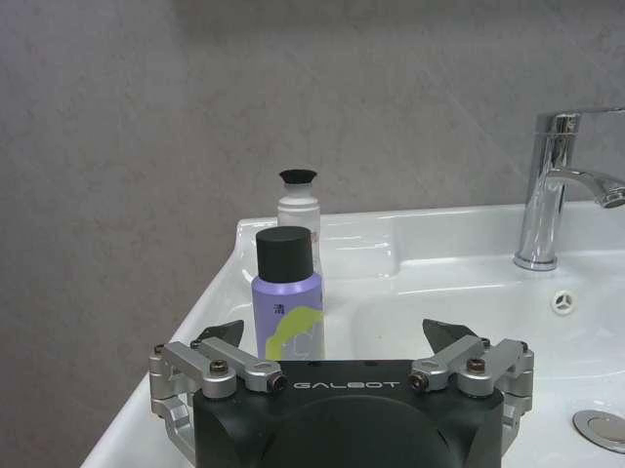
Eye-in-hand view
**I need the width of the black cap at (283, 246). Use a full sentence.**
Width-wise, the black cap at (283, 246) comes in at 30 mm.

**How far away does the bottle at (287, 296) sit from the point where this was shot? Use a full sentence.**
From the lens, the bottle at (287, 296) is about 206 mm away.

**Could you estimate how far the black cap at (283, 246) is from the camera? Use a full sentence.**
From the viewpoint of this photo, the black cap at (283, 246) is 208 mm away.

